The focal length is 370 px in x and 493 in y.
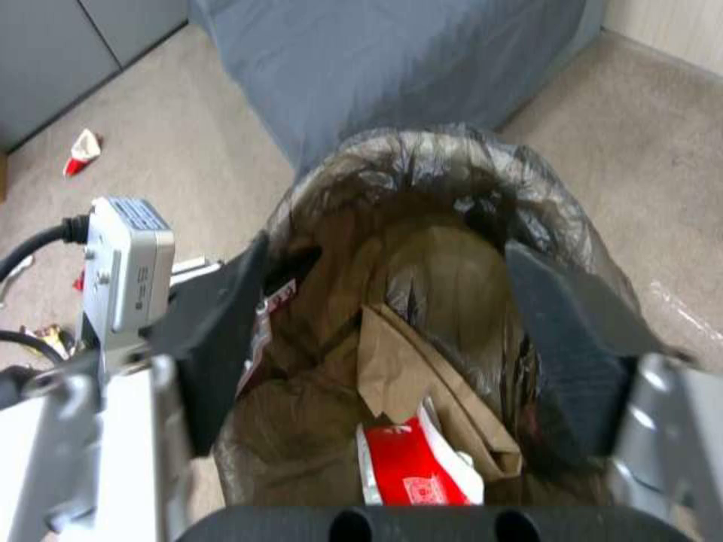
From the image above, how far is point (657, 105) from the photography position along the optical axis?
0.755 m

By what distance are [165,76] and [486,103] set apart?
1333mm

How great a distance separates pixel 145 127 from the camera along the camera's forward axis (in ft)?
4.324

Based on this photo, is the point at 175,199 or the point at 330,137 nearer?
the point at 330,137

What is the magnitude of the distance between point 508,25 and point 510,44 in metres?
0.026

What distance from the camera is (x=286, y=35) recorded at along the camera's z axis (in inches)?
27.82

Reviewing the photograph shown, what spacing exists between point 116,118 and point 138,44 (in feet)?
1.175

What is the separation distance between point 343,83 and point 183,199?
2.243ft

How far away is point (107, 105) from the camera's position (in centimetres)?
149.4

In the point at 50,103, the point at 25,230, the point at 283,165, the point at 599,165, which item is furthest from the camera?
the point at 50,103

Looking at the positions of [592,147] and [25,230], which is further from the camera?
[25,230]

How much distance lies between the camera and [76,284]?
3.318 feet

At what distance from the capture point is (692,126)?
28.00 inches

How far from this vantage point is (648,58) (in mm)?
814

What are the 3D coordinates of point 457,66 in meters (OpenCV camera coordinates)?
(0.155, -0.257, 0.609)

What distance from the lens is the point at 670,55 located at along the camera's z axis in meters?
0.803

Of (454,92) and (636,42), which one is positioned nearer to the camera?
(454,92)

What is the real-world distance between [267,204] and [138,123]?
2.507ft

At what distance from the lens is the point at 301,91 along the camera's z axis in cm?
61.3

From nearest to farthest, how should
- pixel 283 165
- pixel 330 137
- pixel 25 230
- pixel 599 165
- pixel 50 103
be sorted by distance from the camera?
pixel 330 137 → pixel 599 165 → pixel 283 165 → pixel 25 230 → pixel 50 103

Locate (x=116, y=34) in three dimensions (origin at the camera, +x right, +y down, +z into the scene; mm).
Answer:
(-1055, -764, 1550)

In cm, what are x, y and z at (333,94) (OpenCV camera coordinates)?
(-4.9, -21.4, 58.7)

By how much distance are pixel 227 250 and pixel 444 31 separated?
62.6cm
